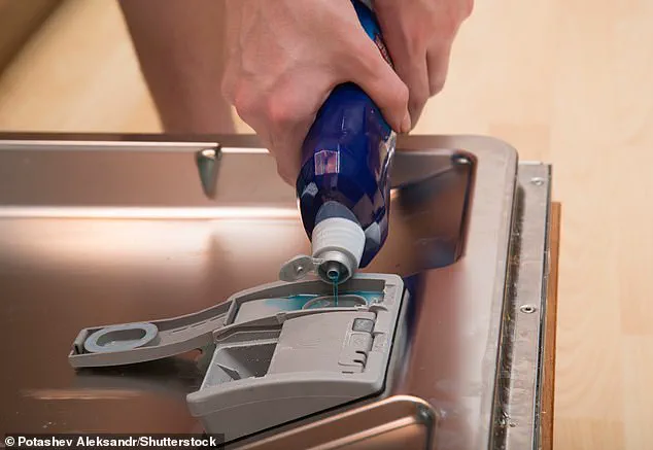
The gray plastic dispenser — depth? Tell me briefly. The gray plastic dispenser has a depth from the camera of 98.7 cm.
